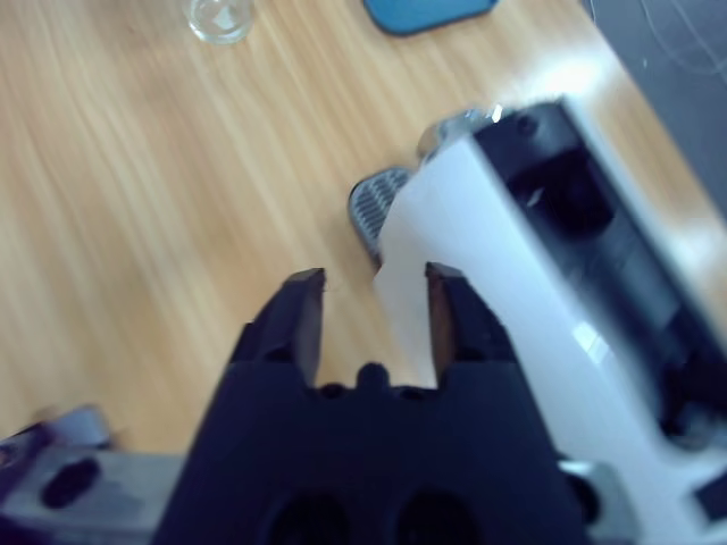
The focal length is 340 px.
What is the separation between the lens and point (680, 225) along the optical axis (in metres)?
0.388

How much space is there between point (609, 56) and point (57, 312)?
67.0 cm

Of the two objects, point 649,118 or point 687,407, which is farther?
point 649,118

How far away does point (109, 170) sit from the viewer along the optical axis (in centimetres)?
32.6

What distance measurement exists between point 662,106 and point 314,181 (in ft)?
5.586

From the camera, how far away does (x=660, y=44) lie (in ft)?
4.547

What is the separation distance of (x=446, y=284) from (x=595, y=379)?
80mm

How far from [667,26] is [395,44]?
1860mm

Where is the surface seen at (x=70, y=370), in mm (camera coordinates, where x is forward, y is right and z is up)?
(298, -271, -75)

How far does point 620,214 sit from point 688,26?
7.191 feet

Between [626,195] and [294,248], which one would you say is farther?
[294,248]

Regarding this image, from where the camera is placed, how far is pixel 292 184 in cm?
34.5

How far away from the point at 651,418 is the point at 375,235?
24.4 centimetres

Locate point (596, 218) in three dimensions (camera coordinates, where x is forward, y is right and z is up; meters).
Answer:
(0.132, 0.088, 0.027)

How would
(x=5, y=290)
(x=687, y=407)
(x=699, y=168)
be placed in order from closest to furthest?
(x=687, y=407), (x=5, y=290), (x=699, y=168)

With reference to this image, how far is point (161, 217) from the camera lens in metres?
0.326

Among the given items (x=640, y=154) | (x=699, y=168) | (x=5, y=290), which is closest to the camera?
(x=5, y=290)

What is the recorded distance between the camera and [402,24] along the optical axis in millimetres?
382

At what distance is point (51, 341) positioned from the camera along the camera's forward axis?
11.81 inches

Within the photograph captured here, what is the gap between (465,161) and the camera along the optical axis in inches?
5.30

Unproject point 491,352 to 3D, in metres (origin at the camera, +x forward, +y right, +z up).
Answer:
(0.071, 0.025, -0.014)

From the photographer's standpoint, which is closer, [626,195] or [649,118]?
[626,195]

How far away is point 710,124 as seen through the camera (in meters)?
1.348
